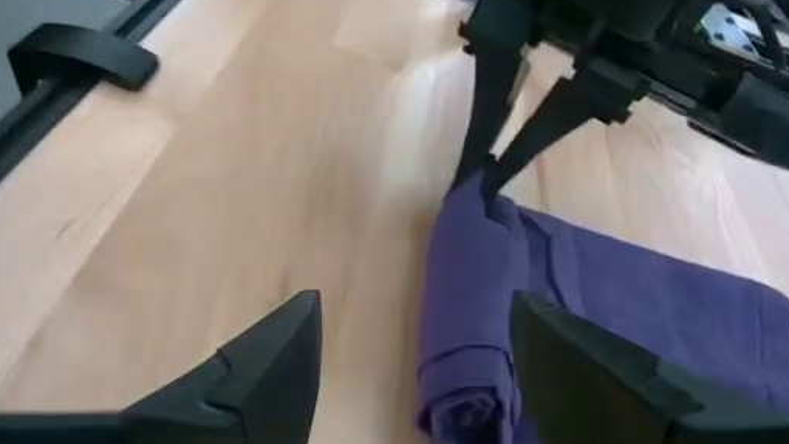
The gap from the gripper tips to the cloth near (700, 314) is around 21.0 centimeters.
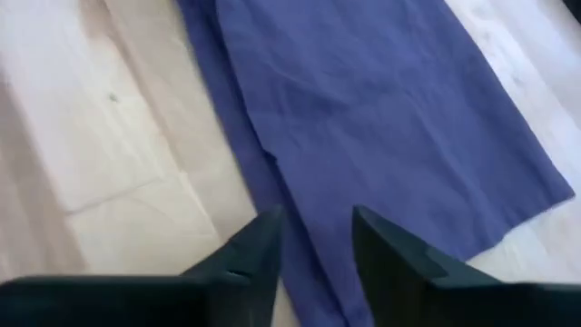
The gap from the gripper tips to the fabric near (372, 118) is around 9.5 centimeters.
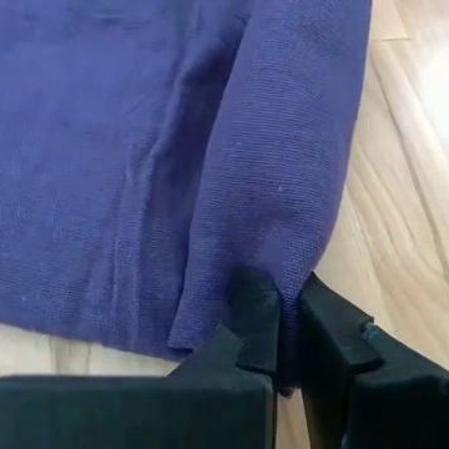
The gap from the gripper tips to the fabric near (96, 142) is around 7.2 centimeters.
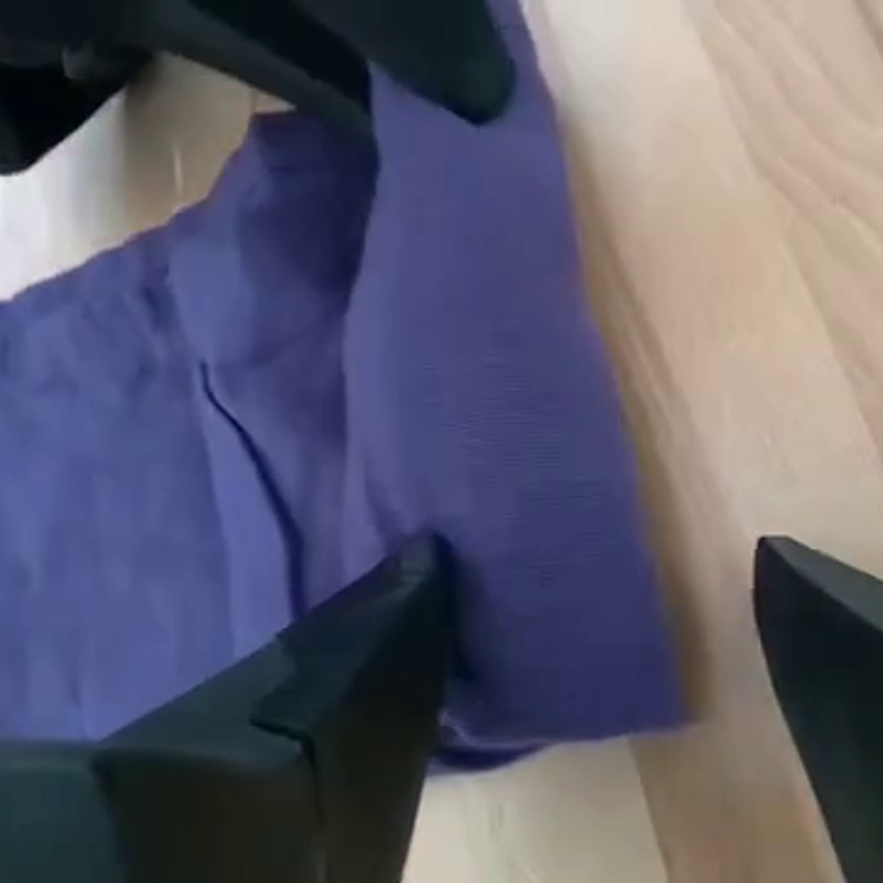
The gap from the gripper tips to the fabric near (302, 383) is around 6.9 centimeters.
